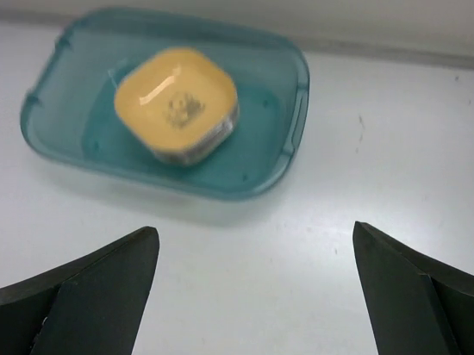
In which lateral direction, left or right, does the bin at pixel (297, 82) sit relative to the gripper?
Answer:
right
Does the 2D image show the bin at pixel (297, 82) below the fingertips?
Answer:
no
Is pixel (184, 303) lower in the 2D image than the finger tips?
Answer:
yes
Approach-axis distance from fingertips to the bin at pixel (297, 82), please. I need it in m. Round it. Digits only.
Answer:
0.32
